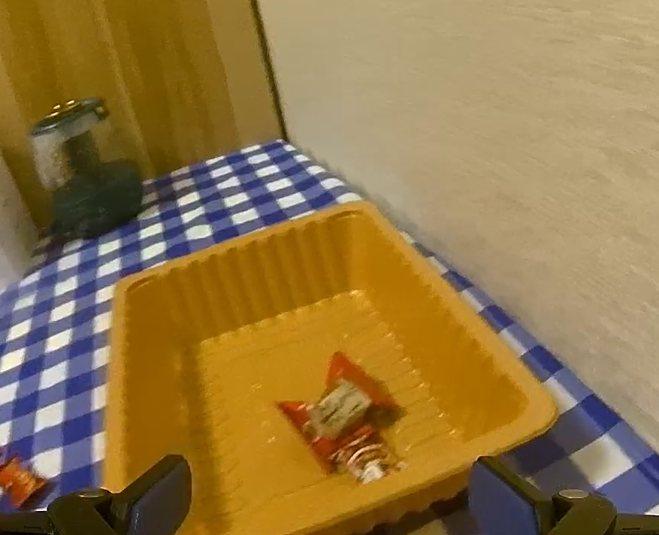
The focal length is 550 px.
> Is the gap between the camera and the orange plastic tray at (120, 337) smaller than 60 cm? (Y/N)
Y
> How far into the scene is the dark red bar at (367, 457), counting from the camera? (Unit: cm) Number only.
29.2
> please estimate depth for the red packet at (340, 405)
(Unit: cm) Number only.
31.2
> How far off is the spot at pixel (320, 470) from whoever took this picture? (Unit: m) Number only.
0.311
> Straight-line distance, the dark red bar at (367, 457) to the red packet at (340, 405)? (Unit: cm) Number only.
3.5
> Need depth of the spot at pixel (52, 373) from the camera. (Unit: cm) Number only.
45.0
